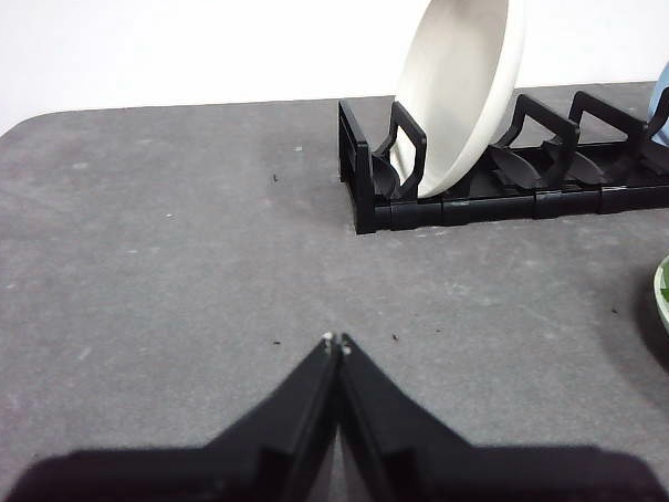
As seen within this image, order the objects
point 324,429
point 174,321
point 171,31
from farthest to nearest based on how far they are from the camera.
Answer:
point 171,31 → point 174,321 → point 324,429

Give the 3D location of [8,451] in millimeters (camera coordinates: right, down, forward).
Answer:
(-159, 98, 245)

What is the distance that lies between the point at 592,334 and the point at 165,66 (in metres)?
0.624

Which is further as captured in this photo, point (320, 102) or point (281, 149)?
point (320, 102)

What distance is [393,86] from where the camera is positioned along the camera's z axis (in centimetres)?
74.3

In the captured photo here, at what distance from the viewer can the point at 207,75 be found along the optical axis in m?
0.703

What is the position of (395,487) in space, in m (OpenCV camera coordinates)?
(0.008, 0.031, 0.066)

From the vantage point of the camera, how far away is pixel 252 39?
685mm

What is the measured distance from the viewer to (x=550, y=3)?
2.313 feet

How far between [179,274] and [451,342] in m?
0.198

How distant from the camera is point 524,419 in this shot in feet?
0.842

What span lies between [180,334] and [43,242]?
176 mm

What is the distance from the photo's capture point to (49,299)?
344 millimetres

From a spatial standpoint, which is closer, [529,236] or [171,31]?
[529,236]

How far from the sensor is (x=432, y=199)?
0.416 metres

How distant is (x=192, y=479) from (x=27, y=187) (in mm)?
531

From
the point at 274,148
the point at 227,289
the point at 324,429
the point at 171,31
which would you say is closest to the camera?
the point at 324,429

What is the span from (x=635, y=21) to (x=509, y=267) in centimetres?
59.0

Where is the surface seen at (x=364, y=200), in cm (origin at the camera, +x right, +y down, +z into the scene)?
(2.4, -4.1, 40.4)

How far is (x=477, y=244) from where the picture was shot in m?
0.395

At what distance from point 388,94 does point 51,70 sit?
0.465 metres

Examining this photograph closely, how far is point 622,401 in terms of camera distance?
265 mm

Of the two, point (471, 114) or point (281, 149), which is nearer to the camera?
point (471, 114)
